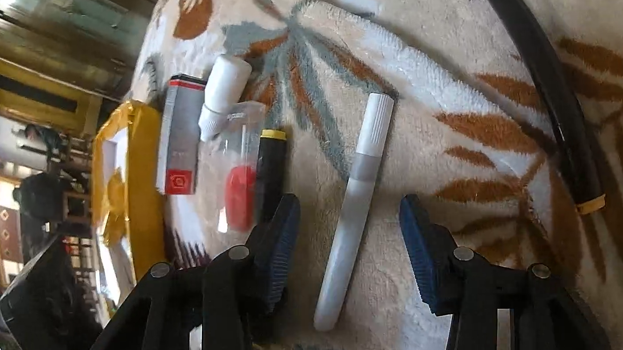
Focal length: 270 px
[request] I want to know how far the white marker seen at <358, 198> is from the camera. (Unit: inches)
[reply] Approximately 4.9 inches
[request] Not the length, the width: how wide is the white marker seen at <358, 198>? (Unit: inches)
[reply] Approximately 0.5 inches
